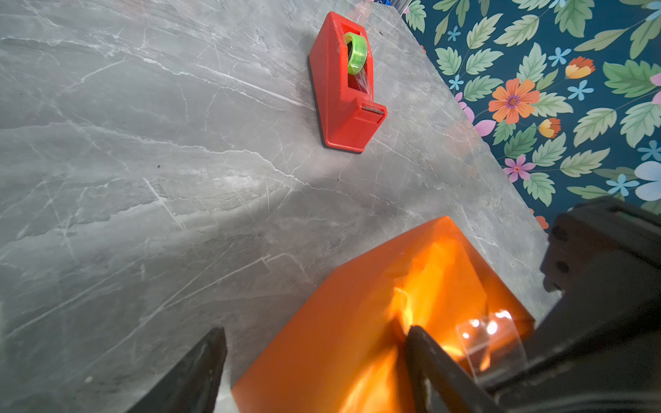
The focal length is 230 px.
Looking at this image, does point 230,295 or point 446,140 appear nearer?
point 230,295

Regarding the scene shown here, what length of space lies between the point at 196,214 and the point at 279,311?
106mm

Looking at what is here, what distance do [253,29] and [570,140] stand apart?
64.8 cm

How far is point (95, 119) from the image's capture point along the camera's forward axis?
7.43 inches

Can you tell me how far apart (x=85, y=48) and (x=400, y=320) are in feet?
1.052

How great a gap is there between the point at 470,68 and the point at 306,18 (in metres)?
0.432

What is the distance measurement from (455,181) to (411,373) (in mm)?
396

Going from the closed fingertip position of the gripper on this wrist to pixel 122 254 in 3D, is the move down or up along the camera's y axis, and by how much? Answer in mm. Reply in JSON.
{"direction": "up", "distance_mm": 20}

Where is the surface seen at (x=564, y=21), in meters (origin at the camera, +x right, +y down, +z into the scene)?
(0.472, -0.334, 0.440)

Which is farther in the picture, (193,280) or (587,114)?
(587,114)

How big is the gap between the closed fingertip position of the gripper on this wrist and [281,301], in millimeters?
116

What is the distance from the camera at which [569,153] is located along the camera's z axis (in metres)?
0.489

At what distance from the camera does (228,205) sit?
21.2 centimetres

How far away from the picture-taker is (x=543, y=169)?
52.6cm

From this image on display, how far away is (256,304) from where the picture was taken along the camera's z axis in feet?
0.634

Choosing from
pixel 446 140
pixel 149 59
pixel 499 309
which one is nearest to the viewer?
pixel 499 309

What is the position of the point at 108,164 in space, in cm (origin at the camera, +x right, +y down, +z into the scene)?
(-16.4, -3.3, 18.2)

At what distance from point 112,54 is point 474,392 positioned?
13.15 inches

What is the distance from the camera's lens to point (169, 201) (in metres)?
0.192

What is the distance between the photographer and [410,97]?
44.9 cm

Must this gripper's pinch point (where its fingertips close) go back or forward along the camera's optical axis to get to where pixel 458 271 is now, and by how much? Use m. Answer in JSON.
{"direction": "forward", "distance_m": 0.019}

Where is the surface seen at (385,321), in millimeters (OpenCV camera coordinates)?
(28, 43, 93)

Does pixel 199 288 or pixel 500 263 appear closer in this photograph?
pixel 199 288

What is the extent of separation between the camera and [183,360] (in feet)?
0.233

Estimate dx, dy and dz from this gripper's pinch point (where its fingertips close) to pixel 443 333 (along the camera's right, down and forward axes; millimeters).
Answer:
(54, -1, 4)

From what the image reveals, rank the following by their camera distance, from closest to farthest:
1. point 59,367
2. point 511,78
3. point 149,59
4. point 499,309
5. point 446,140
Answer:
1. point 499,309
2. point 59,367
3. point 149,59
4. point 446,140
5. point 511,78

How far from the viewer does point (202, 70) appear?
0.834 ft
